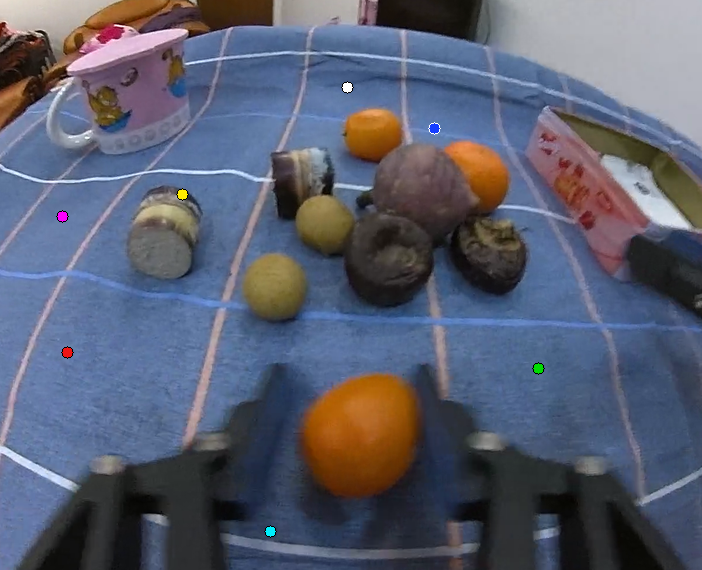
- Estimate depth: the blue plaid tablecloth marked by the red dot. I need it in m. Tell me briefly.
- Estimated at 0.116 meters.
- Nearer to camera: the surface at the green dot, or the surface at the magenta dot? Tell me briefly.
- The surface at the green dot is nearer.
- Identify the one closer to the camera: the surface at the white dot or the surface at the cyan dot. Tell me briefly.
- The surface at the cyan dot is closer to the camera.
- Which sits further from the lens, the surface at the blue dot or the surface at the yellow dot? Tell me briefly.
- The surface at the blue dot is farther.
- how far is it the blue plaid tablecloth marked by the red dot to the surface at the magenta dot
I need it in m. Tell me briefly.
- I'd say 0.112 meters.
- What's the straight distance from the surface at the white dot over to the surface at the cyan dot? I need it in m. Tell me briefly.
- ~0.324 meters
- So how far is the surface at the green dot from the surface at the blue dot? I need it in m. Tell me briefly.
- About 0.216 meters apart.
